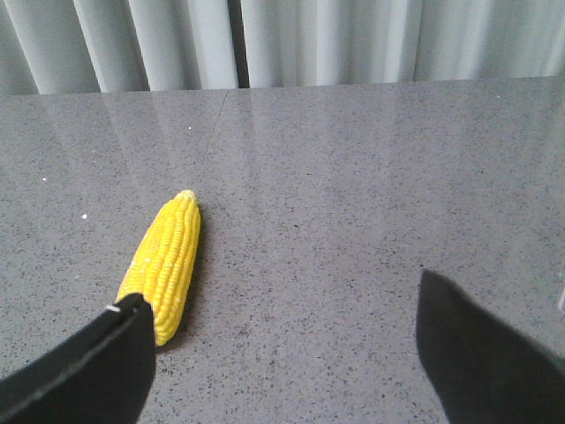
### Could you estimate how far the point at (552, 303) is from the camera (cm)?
35.2

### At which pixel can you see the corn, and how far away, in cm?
(166, 264), 34.6 centimetres

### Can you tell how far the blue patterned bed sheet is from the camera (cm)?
not in this picture

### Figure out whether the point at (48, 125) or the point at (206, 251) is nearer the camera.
point at (206, 251)

